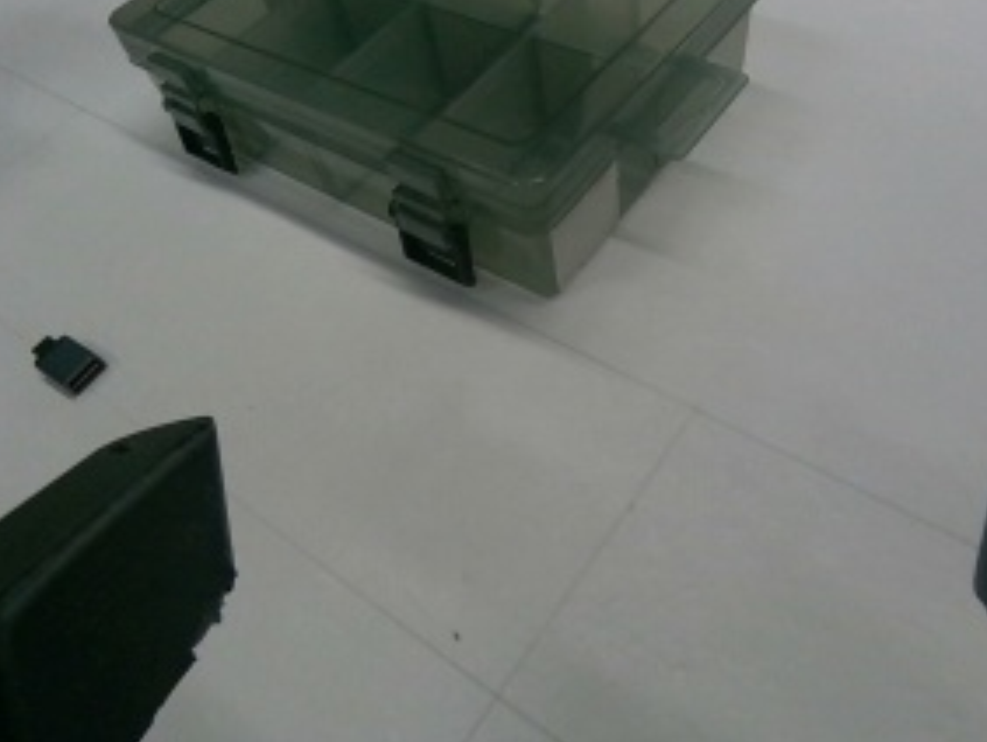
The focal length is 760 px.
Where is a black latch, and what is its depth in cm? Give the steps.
Location: (432, 236)
Edge pixels: (388, 211), (470, 252)
Span in pixels = √((470 - 388)² + (252 - 211)²) = 92 px
True span ≈ 2.9 cm
Depth = focal length × true span / span in pixels = 760 × 2.9 / 92 = 24.0 cm
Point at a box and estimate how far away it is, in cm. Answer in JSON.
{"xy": [369, 64], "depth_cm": 25.8}
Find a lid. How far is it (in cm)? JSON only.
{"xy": [435, 82], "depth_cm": 28.8}
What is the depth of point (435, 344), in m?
0.24
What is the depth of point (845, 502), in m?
0.19
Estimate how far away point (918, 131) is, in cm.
25.9
